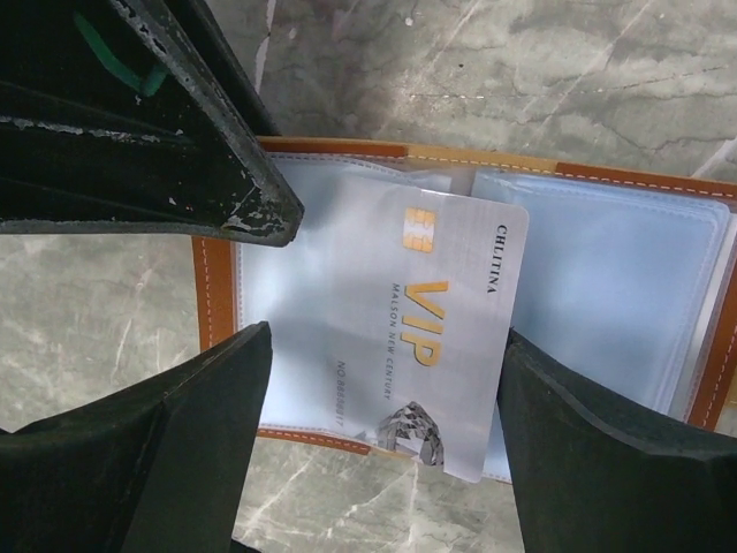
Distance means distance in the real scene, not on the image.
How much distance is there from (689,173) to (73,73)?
14.5 centimetres

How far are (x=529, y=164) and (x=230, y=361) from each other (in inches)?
3.57

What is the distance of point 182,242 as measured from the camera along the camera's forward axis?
183 mm

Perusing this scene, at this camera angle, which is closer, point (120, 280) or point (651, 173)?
point (651, 173)

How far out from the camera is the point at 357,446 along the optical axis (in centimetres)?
17.8

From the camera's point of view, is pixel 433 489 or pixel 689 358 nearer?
pixel 689 358

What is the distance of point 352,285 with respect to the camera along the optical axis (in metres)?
0.145

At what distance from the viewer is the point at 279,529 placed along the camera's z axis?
20.2 centimetres

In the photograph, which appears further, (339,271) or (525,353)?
(339,271)

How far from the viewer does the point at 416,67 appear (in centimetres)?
14.4

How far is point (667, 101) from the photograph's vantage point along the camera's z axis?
127 mm

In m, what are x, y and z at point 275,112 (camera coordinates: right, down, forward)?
(-0.029, -0.052, 0.161)

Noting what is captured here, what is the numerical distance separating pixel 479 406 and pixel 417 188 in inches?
2.51

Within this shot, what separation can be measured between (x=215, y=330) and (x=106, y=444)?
10.2 centimetres

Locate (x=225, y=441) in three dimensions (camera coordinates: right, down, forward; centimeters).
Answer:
(-3.2, 3.7, 11.4)

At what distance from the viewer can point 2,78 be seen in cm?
9.1

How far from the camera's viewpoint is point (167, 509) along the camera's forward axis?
0.088 m
